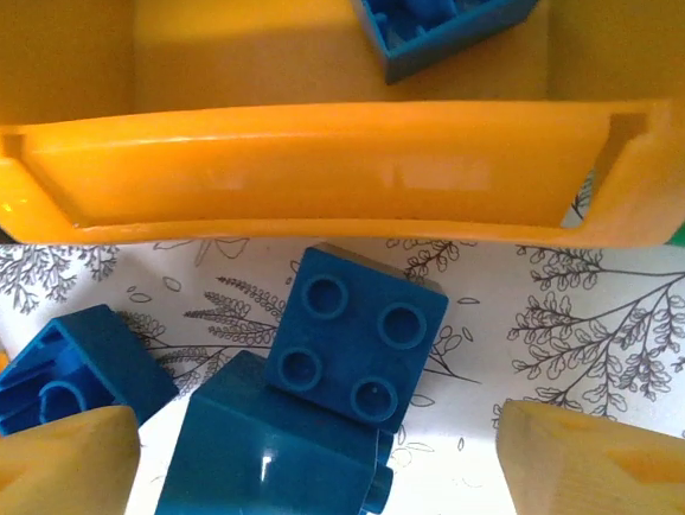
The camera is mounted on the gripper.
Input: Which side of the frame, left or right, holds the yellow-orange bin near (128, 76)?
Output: left
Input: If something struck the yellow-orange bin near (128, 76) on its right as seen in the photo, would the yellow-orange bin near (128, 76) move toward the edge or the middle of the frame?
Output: the edge
